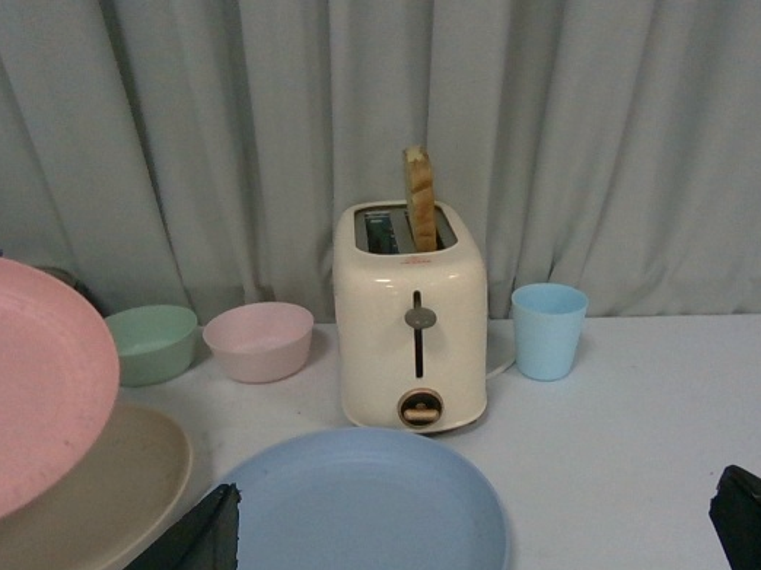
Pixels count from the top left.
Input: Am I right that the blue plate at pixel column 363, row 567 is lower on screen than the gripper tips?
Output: Yes.
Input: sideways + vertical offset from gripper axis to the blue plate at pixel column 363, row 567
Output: Left 3.8 centimetres; down 26.4 centimetres.
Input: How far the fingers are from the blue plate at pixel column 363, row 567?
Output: 33.6 centimetres.
